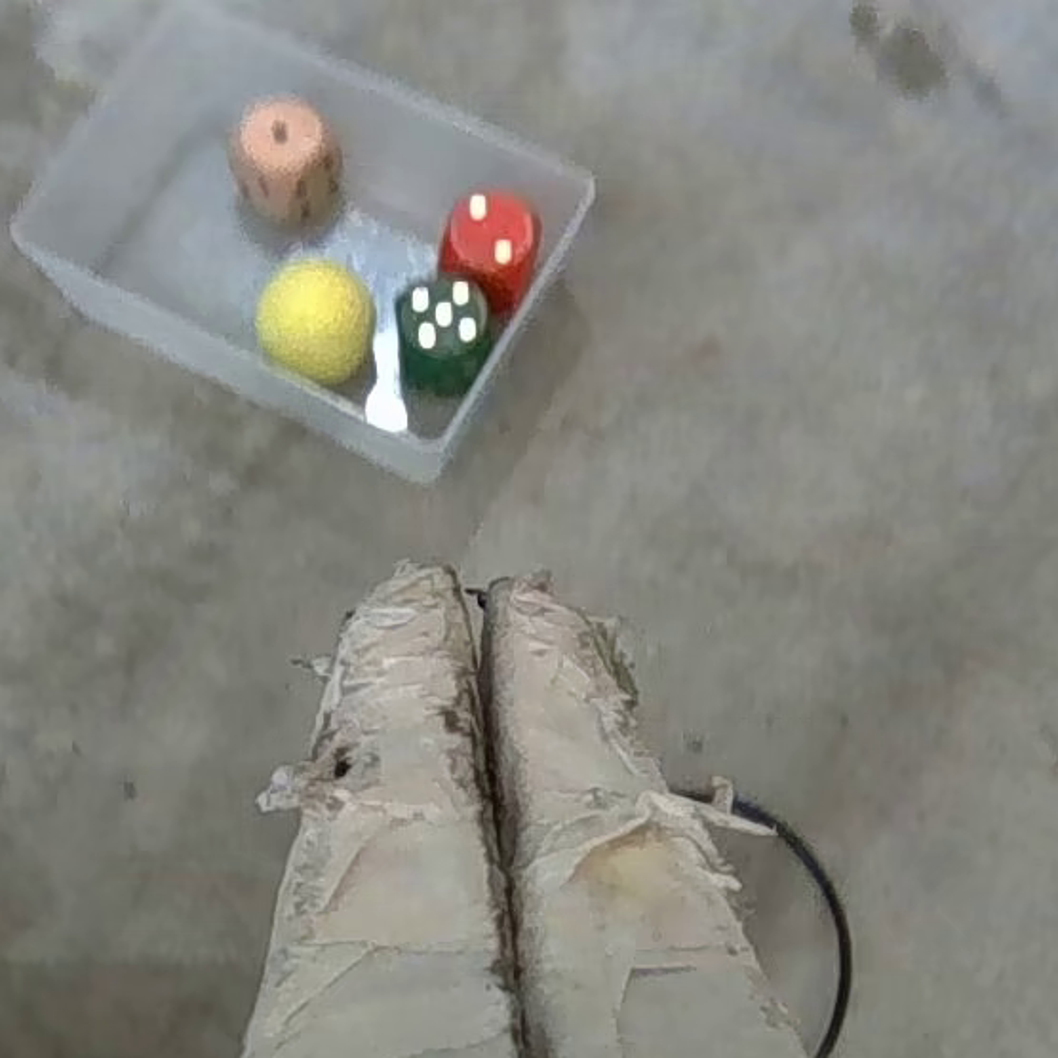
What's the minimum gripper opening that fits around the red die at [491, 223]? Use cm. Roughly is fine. 5
